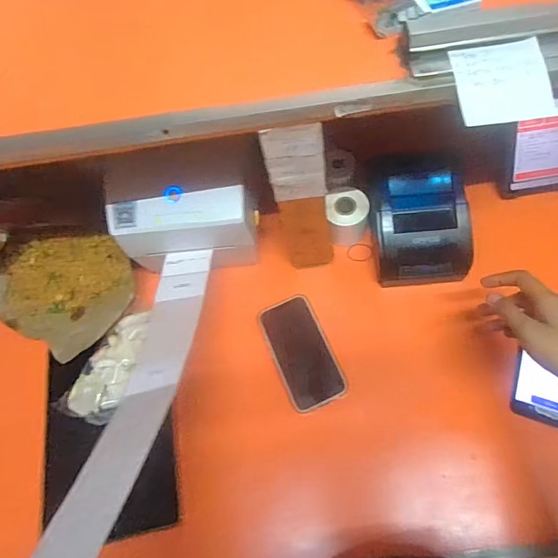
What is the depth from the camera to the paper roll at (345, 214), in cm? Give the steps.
Opposite edges: (348, 189), (348, 247)
Actual size parallel to the image plane ≈ 8.5 cm
Size in the image = 247 − 189 = 58 px
Focal length ≈ 440 px
Distance = focal length × actual size / size in the image = 440 × 8.5 / 58 = 64.5 cm
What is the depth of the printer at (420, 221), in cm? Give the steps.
Opposite edges: (420, 156), (420, 284)
Actual size parallel to the image plane ≈ 17.5 cm
Size in the image = 284 − 156 = 128 px
Distance = focal length × actual size / size in the image = 440 × 17.5 / 128 = 60.2 cm
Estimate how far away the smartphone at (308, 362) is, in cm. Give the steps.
Opposite edges: (278, 303), (325, 405)
Actual size parallel to the image plane ≈ 15.1 cm
Size in the image = √((325 − 278)² + (405 − 303)²) = 112 px
Distance = focal length × actual size / size in the image = 440 × 15.1 / 112 = 59.3 cm
